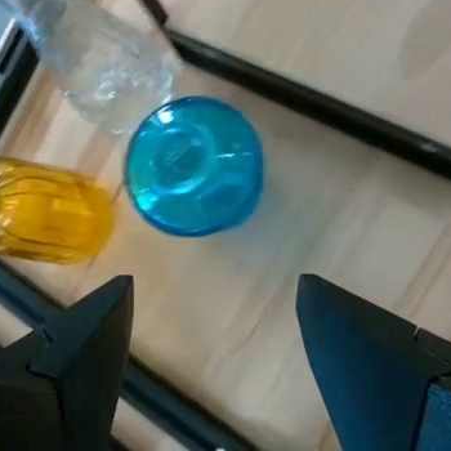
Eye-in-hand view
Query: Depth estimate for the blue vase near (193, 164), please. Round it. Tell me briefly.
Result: 7 inches or so.
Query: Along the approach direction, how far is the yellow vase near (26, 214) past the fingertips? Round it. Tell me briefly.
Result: Still 4 inches.
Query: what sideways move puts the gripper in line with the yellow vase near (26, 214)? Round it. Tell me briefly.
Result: 4 inches to the left.
